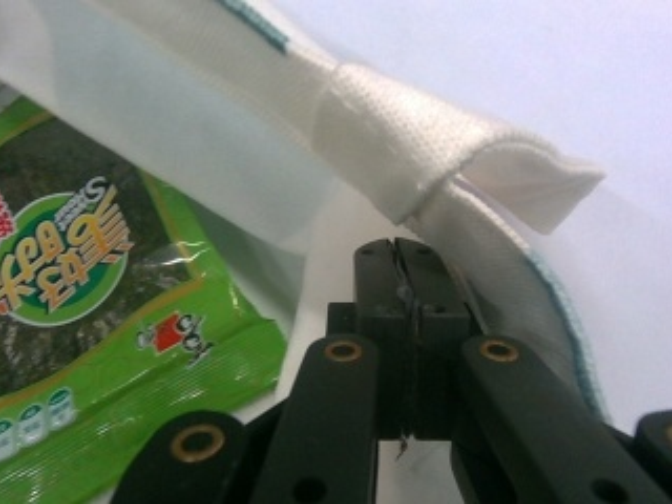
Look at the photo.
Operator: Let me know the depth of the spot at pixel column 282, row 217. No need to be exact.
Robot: around 16cm
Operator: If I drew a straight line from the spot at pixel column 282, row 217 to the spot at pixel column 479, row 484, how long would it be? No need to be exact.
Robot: around 12cm
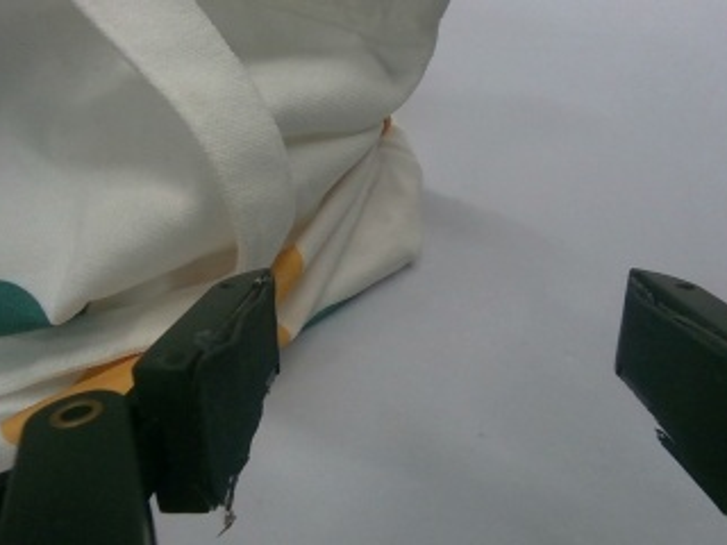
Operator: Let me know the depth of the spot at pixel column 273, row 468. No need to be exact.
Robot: around 16cm
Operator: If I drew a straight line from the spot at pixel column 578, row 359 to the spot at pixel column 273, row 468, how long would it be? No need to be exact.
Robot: around 11cm
